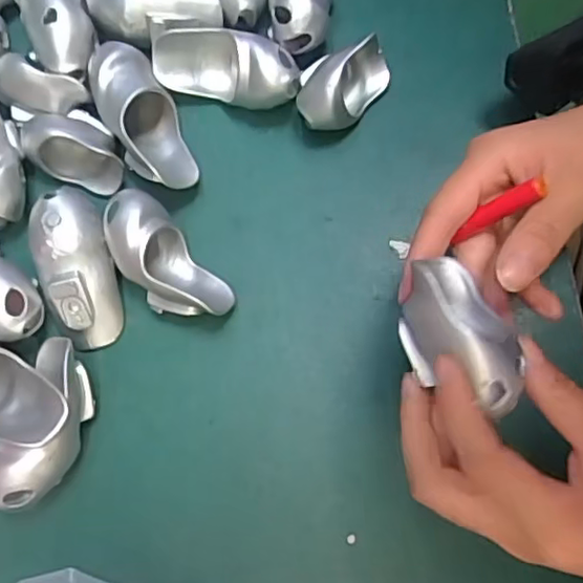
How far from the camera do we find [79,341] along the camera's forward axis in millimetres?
332

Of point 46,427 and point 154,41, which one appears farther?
point 154,41

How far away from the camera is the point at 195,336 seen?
1.086ft

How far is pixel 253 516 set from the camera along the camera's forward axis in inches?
12.11

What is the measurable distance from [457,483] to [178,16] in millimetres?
278

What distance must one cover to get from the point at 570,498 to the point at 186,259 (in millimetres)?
214

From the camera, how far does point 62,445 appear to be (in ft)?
0.957

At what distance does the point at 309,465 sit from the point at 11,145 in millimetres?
231

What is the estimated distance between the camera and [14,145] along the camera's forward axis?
34.6 centimetres

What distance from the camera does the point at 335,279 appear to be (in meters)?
0.333

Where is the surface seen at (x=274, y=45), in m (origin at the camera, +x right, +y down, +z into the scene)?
(-0.009, -0.132, 0.338)

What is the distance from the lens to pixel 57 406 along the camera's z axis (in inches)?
11.50

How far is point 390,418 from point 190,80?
0.214 metres

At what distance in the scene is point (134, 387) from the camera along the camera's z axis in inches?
12.91

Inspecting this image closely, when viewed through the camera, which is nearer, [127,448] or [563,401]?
[563,401]

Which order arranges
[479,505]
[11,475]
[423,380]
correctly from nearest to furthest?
[479,505], [423,380], [11,475]

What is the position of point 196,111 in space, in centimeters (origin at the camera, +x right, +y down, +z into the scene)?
(-5.4, -10.3, 36.2)

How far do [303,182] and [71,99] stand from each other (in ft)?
0.444

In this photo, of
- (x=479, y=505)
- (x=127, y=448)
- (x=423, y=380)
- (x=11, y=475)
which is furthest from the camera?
(x=127, y=448)

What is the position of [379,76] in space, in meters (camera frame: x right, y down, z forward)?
(0.049, -0.120, 0.350)

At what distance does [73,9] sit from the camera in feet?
1.137

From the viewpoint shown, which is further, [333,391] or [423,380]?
[333,391]
